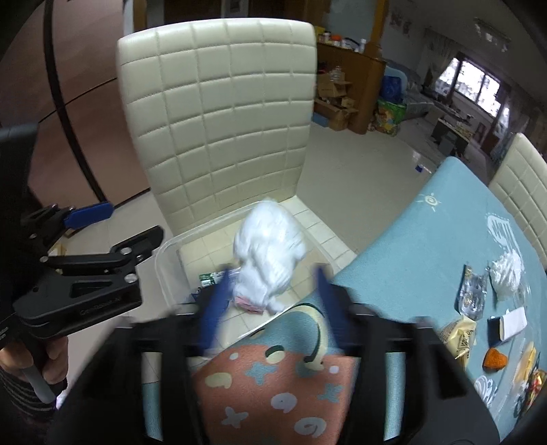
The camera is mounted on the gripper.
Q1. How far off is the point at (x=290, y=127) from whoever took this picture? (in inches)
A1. about 17.5 in

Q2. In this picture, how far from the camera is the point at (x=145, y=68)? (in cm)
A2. about 21.2 cm

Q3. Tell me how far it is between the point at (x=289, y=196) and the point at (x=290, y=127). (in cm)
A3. about 24.5 cm

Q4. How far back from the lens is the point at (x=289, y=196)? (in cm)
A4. about 64.6 cm

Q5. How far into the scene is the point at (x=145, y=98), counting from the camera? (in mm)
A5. about 243 mm

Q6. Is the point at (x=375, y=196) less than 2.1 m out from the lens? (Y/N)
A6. Y

